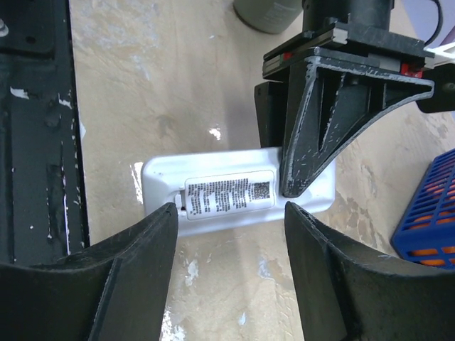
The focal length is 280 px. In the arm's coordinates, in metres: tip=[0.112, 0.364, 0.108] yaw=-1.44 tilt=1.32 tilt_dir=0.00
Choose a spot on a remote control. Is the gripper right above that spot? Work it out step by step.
Remote control: at (234, 190)
Spot straight below the gripper: (219, 214)
Offset right in the picture ≈ 0.007 m
Offset up in the picture ≈ 0.013 m
Picture right, in the arm's axes = (cos(yaw), sin(yaw)) = (cos(-1.44), sin(-1.44)) = (0.130, -0.991)
Picture up, in the arm's axes = (-sin(yaw), cos(yaw)) = (0.991, 0.130)
Move = offset right * picture right + offset up * picture up = 0.007 * (0.130, -0.991) + 0.013 * (0.991, 0.130) = (0.014, -0.005) m
Target = tip + move = (0.112, 0.364) + (0.014, -0.005) = (0.126, 0.359) m
Distance to move = sqrt(0.014^2 + (-0.005)^2) = 0.015 m
Lined up (within 0.02 m)? 0.015 < 0.02, so yes
